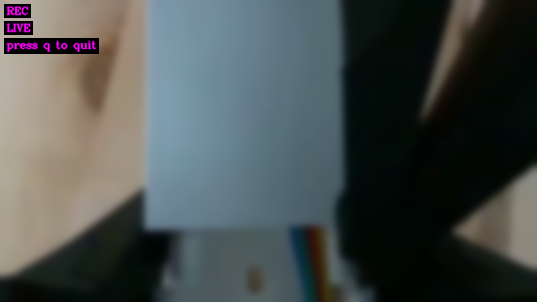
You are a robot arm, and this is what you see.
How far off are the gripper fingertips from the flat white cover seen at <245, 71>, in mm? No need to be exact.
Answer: 43 millimetres
